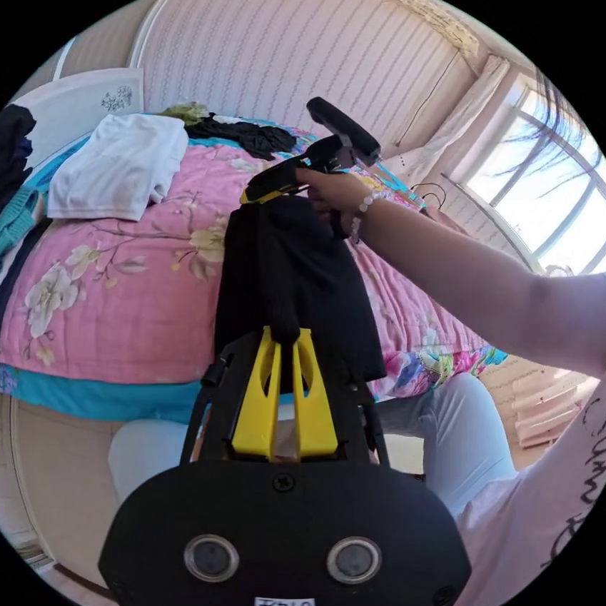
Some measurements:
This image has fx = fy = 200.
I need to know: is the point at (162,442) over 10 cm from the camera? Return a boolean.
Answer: true
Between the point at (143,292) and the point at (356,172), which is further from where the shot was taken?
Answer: the point at (356,172)
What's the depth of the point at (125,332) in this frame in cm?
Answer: 19.3 cm
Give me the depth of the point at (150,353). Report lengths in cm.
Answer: 19.9 cm
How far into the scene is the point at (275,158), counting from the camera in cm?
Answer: 67.1 cm
